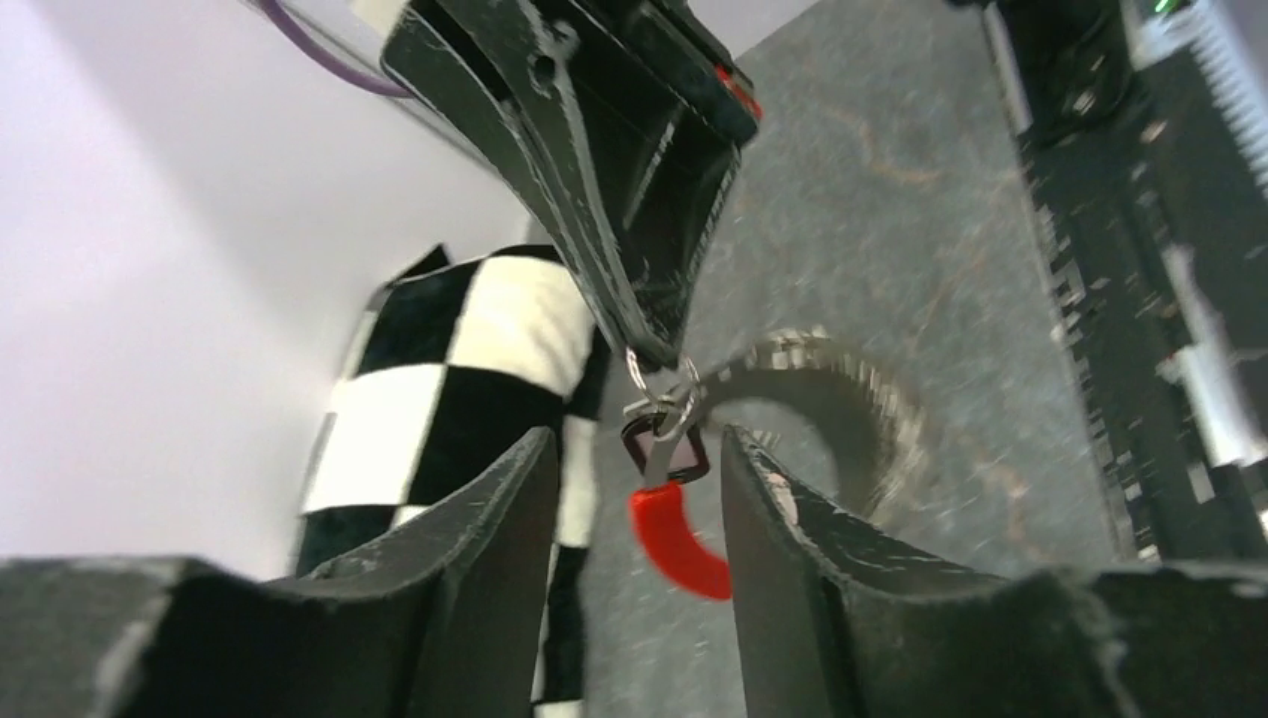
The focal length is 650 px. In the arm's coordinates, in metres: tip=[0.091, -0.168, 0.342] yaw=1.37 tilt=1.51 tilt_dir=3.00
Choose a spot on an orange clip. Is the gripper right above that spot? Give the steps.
Orange clip: pixel (667, 507)
Spot straight below the gripper: (1069, 640)
Offset right in the image ≈ -0.017 m
Offset up in the image ≈ -0.003 m
Image right, in the arm's axes = (cos(yaw), sin(yaw)) = (cos(1.37), sin(1.37)) = (0.199, 0.980)
Image up, in the arm's axes = (-sin(yaw), cos(yaw)) = (-0.980, 0.199)
Move = offset right × image right + offset up × image up = -0.017 × (0.199, 0.980) + (-0.003) × (-0.980, 0.199) = (0.000, -0.017) m
Goal = tip + move = (0.091, -0.168) + (0.000, -0.017) = (0.091, -0.185) m
Length of the move = √(0.000² + (-0.017)²) = 0.017 m
Lined up (within 0.02 m)? 0.017 < 0.02, so yes
